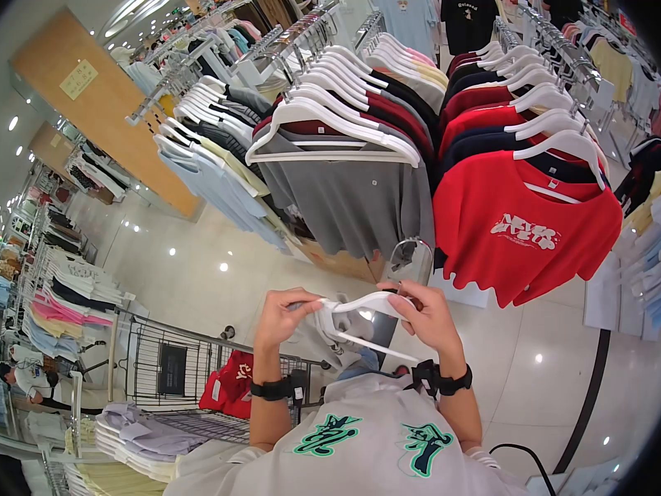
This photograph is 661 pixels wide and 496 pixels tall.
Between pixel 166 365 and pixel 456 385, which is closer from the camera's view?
pixel 456 385

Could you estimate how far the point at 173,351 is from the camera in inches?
38.00

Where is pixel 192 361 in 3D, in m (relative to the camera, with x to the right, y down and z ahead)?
(-0.683, 0.574, 1.043)

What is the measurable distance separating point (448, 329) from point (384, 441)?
0.602 ft

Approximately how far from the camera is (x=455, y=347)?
32.9 cm

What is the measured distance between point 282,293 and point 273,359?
0.387 ft

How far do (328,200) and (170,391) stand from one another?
3.636ft

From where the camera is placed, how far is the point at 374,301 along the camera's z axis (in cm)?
37.2

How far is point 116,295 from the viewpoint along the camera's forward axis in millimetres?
1584

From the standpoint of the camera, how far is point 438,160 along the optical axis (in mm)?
492

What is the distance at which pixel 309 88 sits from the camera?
0.38m

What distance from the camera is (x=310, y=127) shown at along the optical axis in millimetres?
478

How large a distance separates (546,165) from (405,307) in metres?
0.36

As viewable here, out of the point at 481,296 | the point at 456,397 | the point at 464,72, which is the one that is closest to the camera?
the point at 456,397

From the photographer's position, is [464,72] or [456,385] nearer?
[456,385]

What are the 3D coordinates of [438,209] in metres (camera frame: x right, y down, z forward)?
(0.229, -0.079, 0.500)

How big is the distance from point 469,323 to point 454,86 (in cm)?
124.6

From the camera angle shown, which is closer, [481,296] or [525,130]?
[525,130]

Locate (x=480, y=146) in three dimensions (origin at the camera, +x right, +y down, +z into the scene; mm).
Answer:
(251, -164, 341)

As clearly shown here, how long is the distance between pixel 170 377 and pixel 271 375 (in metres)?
0.91

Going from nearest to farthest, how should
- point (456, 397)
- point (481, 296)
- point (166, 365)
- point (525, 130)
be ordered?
1. point (525, 130)
2. point (456, 397)
3. point (166, 365)
4. point (481, 296)

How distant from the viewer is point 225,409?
975mm

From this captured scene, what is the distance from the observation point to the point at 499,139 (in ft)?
1.02
